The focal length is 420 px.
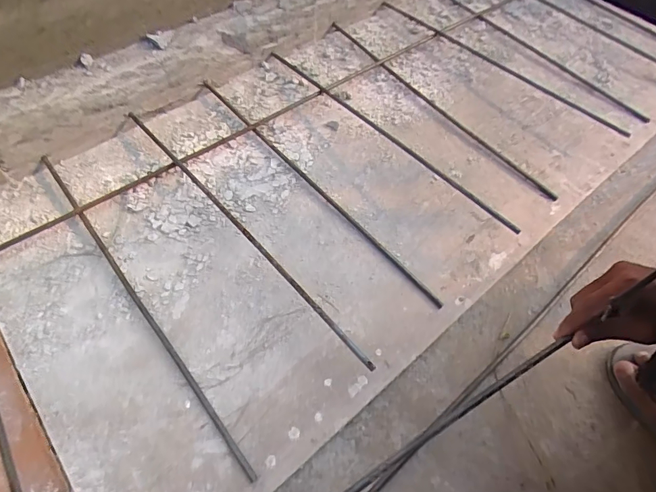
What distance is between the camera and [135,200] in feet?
1.994

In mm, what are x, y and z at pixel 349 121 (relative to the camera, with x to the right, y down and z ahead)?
(38, -220, 740)

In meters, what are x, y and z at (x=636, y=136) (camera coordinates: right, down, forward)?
(0.558, -0.197, 0.753)

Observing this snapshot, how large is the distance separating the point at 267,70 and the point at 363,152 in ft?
0.849

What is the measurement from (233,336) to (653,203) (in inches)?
26.83

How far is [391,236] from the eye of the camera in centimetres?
60.8

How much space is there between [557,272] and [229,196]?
0.491 metres

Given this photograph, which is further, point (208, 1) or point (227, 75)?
point (227, 75)

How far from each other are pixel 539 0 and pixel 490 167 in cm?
69.2

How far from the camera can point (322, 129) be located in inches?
28.50

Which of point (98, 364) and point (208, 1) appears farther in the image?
point (208, 1)

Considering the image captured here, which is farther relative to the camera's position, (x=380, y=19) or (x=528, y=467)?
(x=380, y=19)

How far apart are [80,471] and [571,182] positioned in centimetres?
78.3

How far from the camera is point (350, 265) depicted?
572 mm

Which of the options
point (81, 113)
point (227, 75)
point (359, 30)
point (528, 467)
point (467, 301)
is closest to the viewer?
point (528, 467)

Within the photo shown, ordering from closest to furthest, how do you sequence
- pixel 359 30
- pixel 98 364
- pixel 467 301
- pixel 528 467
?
pixel 528 467 → pixel 98 364 → pixel 467 301 → pixel 359 30

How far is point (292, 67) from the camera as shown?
2.582ft

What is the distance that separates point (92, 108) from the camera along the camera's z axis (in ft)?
2.065

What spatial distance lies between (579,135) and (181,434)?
2.613 feet

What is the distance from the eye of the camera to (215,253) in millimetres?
572

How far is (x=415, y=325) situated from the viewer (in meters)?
0.530

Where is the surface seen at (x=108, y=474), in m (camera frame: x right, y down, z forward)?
(-0.227, 0.236, 0.431)

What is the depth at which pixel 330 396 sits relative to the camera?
1.578ft
